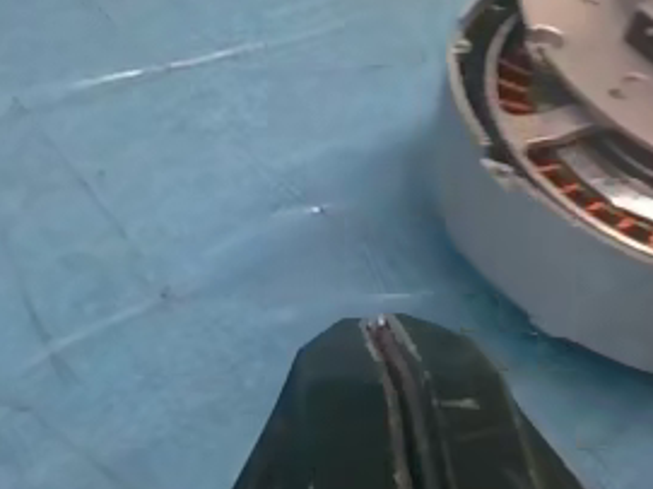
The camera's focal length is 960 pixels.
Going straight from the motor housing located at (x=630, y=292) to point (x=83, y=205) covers eleven centimetres.
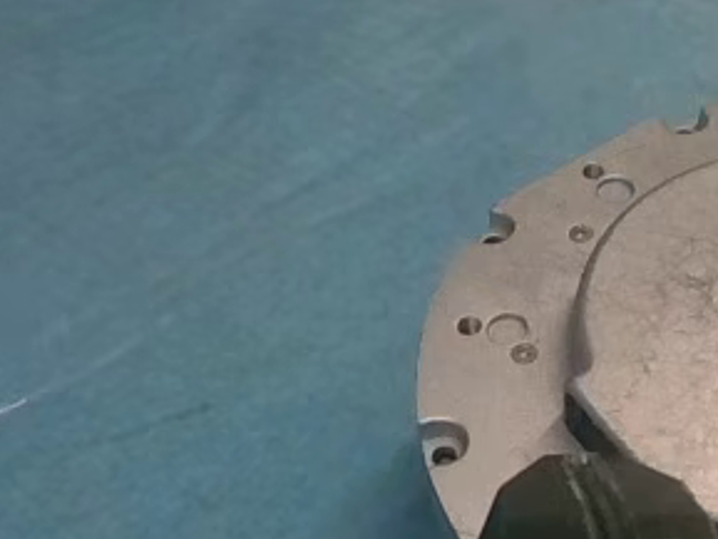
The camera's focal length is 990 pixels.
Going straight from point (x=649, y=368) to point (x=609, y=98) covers fifteen centimetres.
